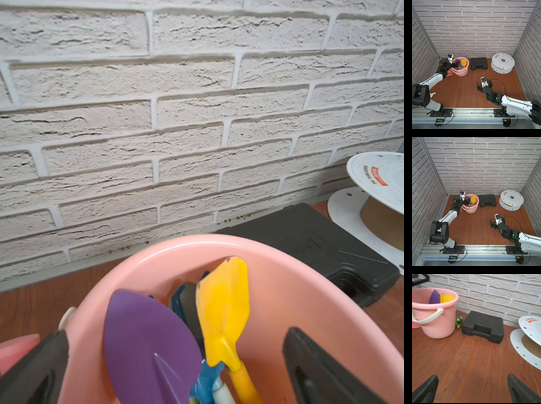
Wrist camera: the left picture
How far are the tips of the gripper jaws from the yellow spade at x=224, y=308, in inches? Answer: My estimate: 4.1 in.
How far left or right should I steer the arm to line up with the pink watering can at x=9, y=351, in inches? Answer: I'd say 6.0 in left.
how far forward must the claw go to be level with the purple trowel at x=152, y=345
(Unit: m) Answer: Looks like 0.043 m.
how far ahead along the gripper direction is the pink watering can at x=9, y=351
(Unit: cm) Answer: 6.6 cm ahead.
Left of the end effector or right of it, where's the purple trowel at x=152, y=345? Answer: My answer: left.
